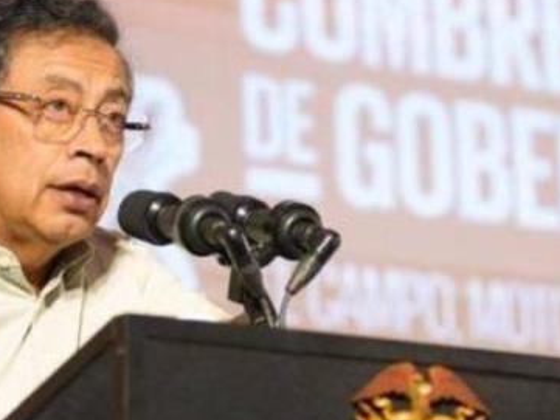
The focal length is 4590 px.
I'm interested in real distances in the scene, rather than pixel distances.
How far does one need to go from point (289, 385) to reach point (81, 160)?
85 cm

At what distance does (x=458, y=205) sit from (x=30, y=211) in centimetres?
425

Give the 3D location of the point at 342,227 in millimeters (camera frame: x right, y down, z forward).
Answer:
(113, 31, 8402)

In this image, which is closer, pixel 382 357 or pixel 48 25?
pixel 382 357

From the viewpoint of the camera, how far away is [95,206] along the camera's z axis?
4.48 meters

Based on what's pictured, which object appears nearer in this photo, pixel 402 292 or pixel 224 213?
pixel 224 213

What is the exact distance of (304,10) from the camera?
27.8 feet

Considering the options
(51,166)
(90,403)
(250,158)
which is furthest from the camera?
(250,158)

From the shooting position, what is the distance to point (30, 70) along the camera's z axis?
4507 millimetres

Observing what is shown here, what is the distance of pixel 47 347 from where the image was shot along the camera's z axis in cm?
453

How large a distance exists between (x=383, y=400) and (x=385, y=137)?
4863 mm

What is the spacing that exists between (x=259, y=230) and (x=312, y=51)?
4.35 meters

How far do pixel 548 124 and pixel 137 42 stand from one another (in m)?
1.15

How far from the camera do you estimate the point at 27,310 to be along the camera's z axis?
179 inches

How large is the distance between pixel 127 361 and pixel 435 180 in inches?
205

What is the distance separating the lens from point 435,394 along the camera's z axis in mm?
3739

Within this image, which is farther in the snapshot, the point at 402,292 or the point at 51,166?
the point at 402,292

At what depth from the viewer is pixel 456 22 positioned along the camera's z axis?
28.9 feet

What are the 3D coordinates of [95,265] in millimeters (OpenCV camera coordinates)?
(-190, 58, 4737)

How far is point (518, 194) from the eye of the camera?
882cm

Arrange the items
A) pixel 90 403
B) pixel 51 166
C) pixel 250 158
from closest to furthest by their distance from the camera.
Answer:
pixel 90 403 → pixel 51 166 → pixel 250 158

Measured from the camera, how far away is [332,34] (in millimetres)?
8523

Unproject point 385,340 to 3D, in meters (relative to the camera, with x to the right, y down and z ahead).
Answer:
(0.09, 0.11, 3.72)
